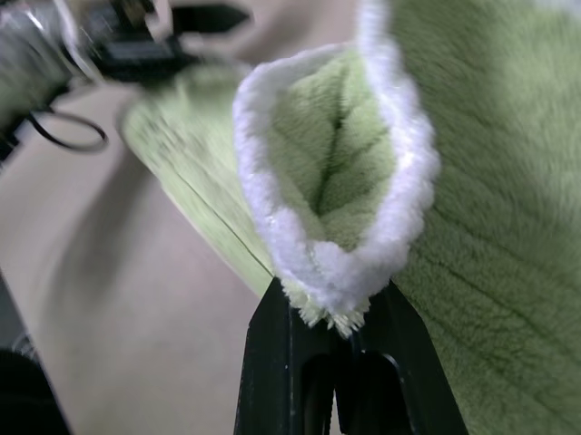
| Euclidean distance point (x=513, y=268) to point (x=113, y=282) (m) | 0.239 |
| point (x=513, y=268) z-depth (m) | 0.082 |
| point (x=553, y=421)-point (x=113, y=282) closer to camera | point (x=553, y=421) |
| 3D dist point (x=173, y=54) to point (x=188, y=179) (m) | 0.082 |
| viewer distance to point (x=173, y=54) (m) | 0.232 |
| point (x=188, y=179) camera depth (m) | 0.235 |
| Euclidean distance point (x=43, y=277) to point (x=553, y=421) (m) | 0.342 |
